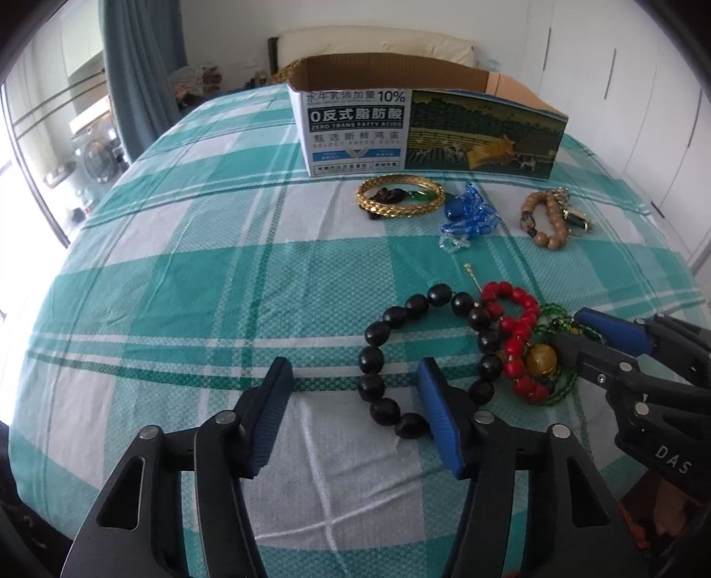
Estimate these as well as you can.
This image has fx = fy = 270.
Query: Distance of the surface at (530,179) relative to the surface at (344,487)? [inches] A rough figure will do. Leave out the unit.
Result: 12
Query: Measure the straight-line distance from the surface at (570,193) to the surface at (377,201). [inches] A rough figure will do. Leave out the unit.
Result: 10
Query: For the surface at (344,487) and the surface at (530,179), whose distance to the camera is larger?
Result: surface at (530,179)
Query: Is the separation between the surface at (415,272) and the camera under 2.7 in?
Result: no
